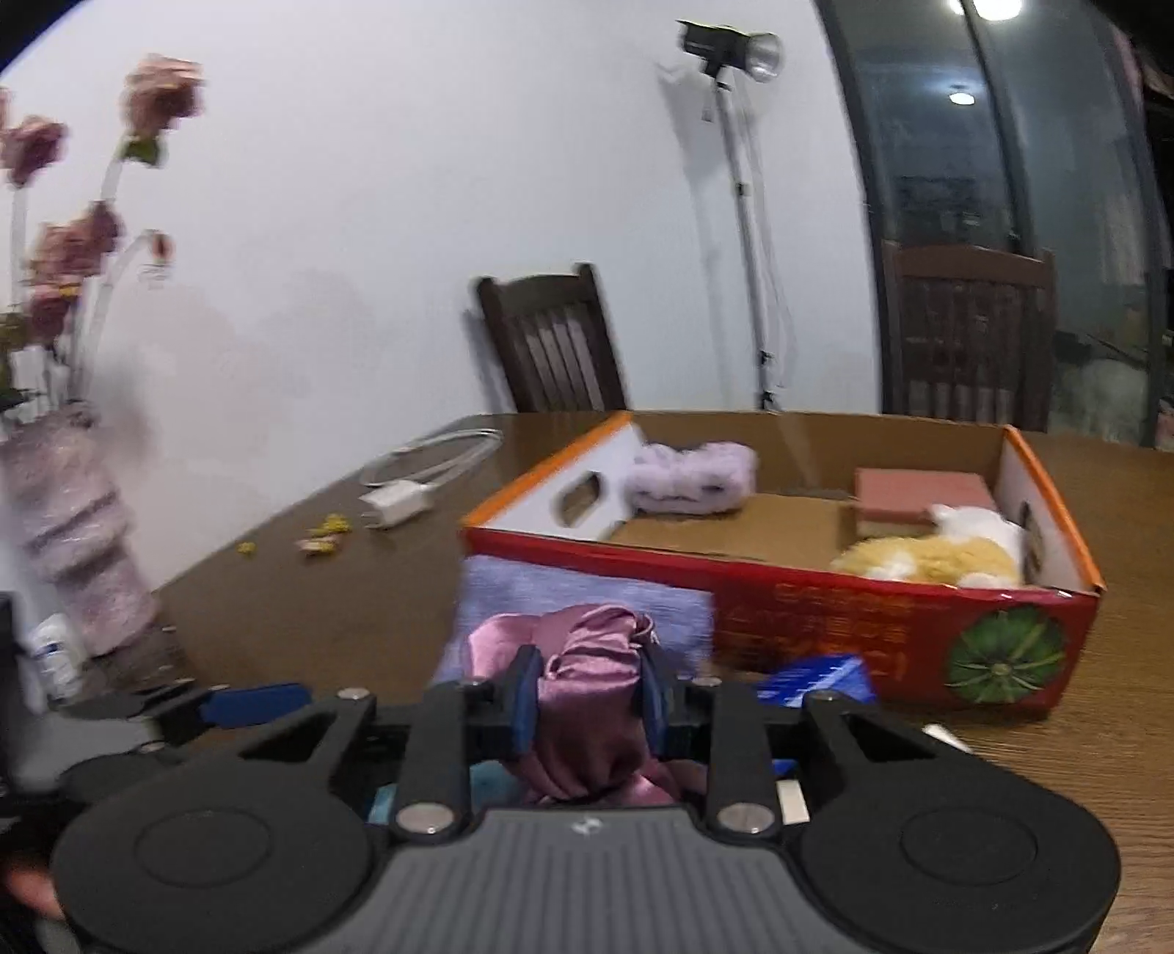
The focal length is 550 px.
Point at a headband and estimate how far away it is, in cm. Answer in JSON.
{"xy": [694, 474], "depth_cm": 40.6}
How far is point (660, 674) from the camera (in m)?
0.119
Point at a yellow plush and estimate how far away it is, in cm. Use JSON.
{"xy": [932, 555], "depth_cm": 22.4}
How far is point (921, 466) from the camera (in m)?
0.362
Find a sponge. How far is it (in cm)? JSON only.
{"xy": [921, 492], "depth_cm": 32.3}
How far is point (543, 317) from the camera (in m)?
1.015
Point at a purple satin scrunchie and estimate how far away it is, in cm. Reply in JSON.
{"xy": [578, 668], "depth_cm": 13.3}
